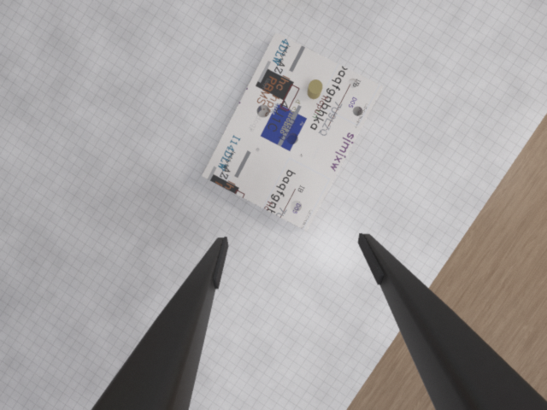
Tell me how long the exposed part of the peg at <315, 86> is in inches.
0.7
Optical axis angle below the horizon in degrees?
88
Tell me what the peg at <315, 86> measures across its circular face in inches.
0.7
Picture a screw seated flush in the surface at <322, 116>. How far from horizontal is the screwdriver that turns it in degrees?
90
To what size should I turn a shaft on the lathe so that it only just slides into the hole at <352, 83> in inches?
0.5
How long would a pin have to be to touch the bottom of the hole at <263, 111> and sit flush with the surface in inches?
0.7
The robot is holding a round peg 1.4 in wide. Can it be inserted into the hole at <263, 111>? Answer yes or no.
No
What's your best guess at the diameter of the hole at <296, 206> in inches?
0.6
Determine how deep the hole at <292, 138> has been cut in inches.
0.4
